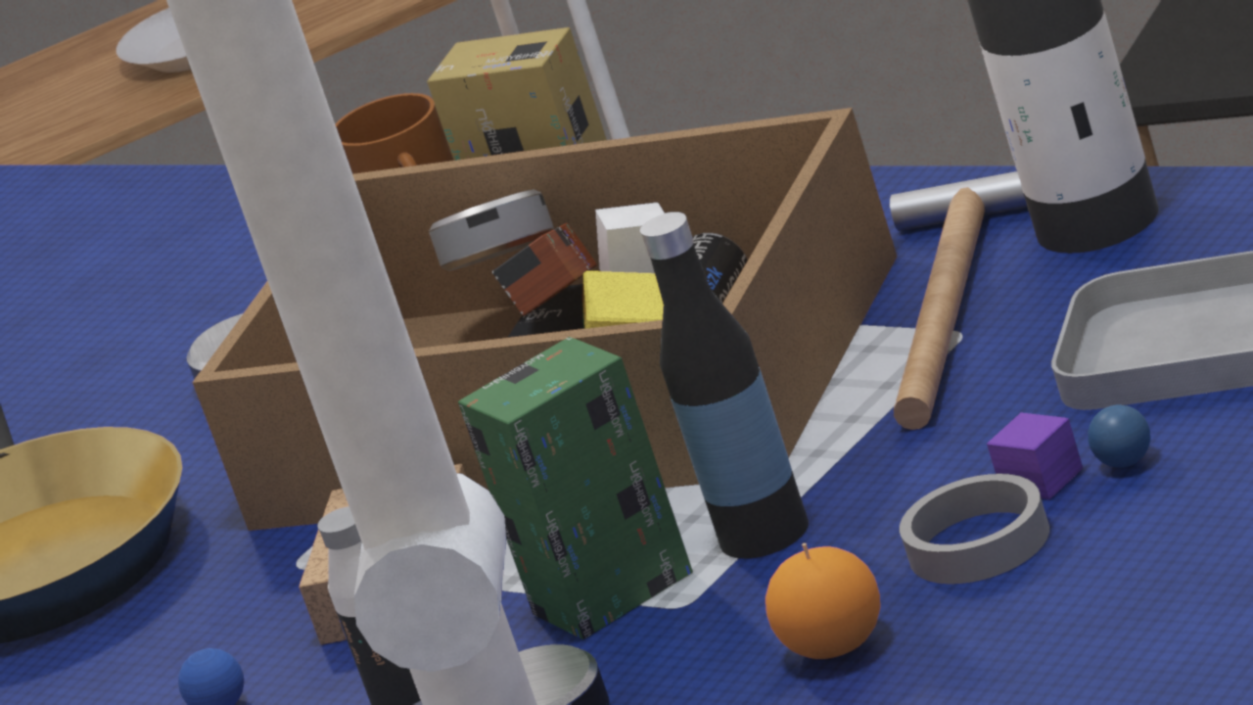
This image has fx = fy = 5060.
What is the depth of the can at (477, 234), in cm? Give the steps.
True size ≈ 8.5 cm
Opposite edges: (434, 249), (548, 211)
Apparent size = √((548 − 434)² + (249 − 211)²) = 120 px
Distance from the camera = focal length × true size ÷ apparent size = 5060 × 8.5 ÷ 120 = 358.4 cm
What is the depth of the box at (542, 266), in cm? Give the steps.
True size ≈ 3.7 cm
Opposite edges: (528, 246), (560, 290)
Apparent size = √((560 − 528)² + (290 − 246)²) = 54 px
Distance from the camera = focal length × true size ÷ apparent size = 5060 × 3.7 ÷ 54 = 346.7 cm
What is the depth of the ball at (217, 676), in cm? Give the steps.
True size ≈ 4.1 cm
Opposite edges: (179, 676), (243, 676)
Apparent size = 243 − 179 = 64 px
Distance from the camera = focal length × true size ÷ apparent size = 5060 × 4.1 ÷ 64 = 324.2 cm
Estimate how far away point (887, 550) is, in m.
3.21
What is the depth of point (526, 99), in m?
3.66
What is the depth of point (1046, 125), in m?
3.46
